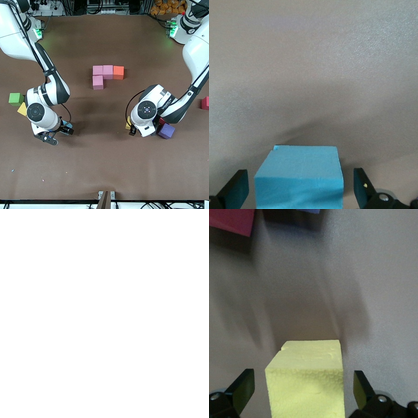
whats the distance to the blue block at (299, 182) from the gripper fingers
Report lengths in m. 0.044 metres
